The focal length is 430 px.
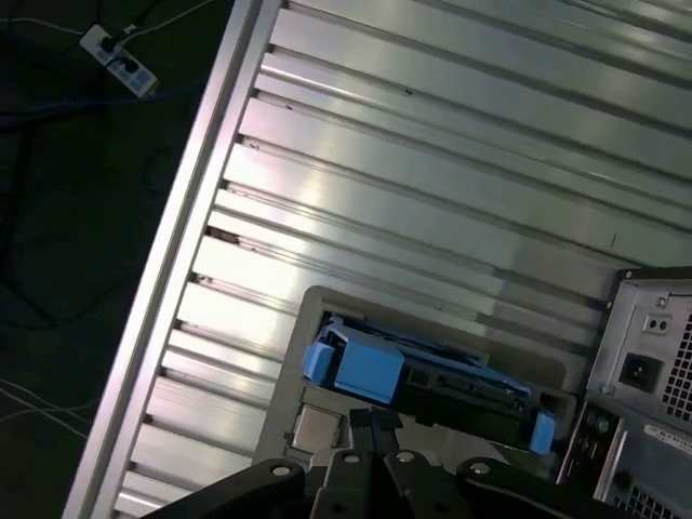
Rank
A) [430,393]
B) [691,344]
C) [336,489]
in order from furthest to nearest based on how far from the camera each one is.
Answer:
[691,344] → [430,393] → [336,489]

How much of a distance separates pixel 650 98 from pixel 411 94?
0.661 ft

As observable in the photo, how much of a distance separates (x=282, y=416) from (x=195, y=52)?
1181mm

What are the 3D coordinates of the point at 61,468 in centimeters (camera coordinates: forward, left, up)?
(115.9, 77.1, -55.9)

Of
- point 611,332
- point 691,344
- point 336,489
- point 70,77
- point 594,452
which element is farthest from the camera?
point 70,77

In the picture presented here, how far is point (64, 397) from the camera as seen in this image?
3.806 feet

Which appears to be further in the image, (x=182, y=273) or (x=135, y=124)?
(x=135, y=124)

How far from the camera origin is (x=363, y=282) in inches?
13.77

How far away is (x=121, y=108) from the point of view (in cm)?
118.3

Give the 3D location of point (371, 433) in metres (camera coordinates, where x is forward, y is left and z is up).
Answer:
(0.144, -0.009, -0.057)

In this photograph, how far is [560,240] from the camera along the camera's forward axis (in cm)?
35.3

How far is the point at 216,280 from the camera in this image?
0.35 meters

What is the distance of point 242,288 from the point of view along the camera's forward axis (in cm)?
35.0

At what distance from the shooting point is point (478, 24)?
14.14 inches

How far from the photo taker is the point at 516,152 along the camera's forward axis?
355mm

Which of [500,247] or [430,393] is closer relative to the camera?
[430,393]

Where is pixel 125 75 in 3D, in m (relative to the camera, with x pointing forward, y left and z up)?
(1.173, 0.600, 0.522)

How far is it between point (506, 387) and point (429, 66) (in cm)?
27.1

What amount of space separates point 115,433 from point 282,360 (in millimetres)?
149

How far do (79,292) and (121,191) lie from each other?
0.30m

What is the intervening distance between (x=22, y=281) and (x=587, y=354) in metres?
1.35

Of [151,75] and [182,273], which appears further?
[151,75]

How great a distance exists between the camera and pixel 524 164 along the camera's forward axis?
35.4cm
